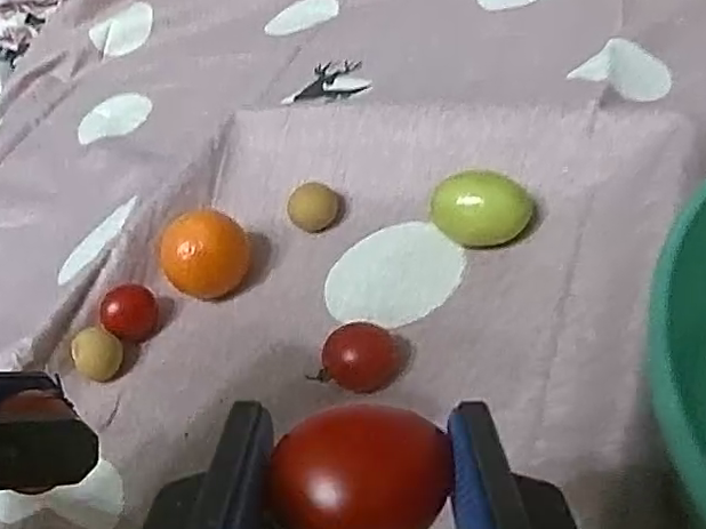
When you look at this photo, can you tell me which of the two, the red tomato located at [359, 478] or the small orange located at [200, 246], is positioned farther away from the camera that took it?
The small orange is further.

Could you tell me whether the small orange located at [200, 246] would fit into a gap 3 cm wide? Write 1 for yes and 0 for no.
0

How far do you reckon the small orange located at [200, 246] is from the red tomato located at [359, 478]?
I'd say 0.253 m.

